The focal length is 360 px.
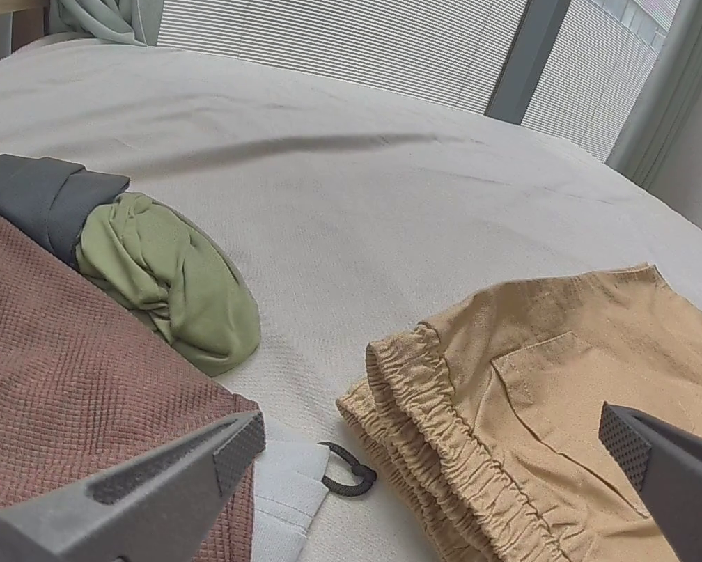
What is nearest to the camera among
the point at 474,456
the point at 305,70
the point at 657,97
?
the point at 474,456

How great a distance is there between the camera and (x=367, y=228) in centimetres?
34.4

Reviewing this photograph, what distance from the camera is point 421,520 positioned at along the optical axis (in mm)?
146

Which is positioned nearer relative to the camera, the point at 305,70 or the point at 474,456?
the point at 474,456

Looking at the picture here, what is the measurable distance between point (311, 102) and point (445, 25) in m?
0.780

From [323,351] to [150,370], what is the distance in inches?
4.02

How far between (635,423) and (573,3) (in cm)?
163.4

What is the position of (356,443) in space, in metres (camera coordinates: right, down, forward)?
(0.001, 0.086, 0.186)

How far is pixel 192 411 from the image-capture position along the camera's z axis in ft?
0.498

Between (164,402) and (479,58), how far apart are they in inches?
57.85

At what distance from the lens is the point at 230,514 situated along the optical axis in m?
0.121

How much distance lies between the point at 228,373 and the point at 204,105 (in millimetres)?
462

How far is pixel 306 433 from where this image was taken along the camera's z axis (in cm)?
18.5

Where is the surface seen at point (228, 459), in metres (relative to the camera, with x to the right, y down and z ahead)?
(-0.029, 0.042, 0.081)

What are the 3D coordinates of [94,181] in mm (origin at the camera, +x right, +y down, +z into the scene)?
(-182, -63, 224)

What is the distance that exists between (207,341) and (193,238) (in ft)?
0.249

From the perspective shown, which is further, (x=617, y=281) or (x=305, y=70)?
(x=305, y=70)

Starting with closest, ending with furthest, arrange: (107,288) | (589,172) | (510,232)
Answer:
(107,288), (510,232), (589,172)

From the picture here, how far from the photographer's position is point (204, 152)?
14.72 inches

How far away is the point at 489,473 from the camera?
0.424 feet

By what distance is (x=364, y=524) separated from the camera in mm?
155

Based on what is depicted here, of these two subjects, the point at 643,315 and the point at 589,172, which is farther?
the point at 589,172

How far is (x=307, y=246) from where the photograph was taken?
11.93 inches
